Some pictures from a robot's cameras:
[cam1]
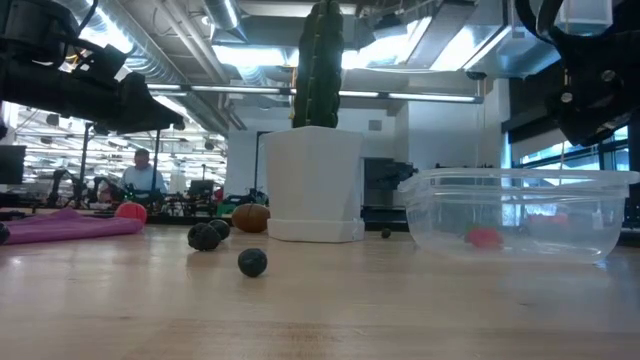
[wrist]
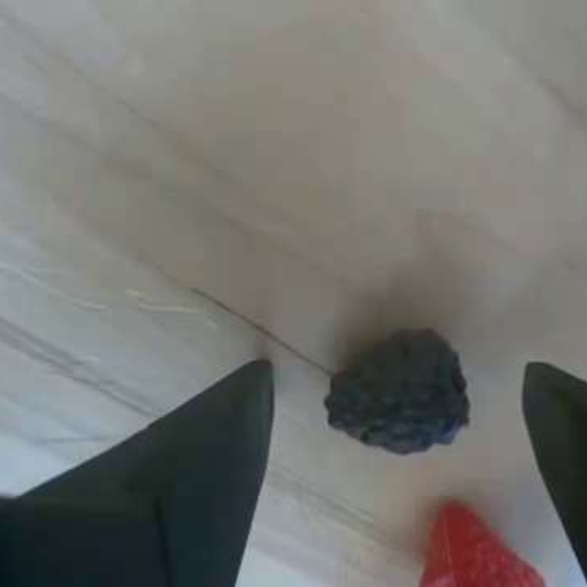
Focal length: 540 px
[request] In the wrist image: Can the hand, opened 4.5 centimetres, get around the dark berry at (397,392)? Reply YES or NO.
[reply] YES.
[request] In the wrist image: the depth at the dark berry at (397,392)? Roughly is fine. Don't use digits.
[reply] Ten centimetres.
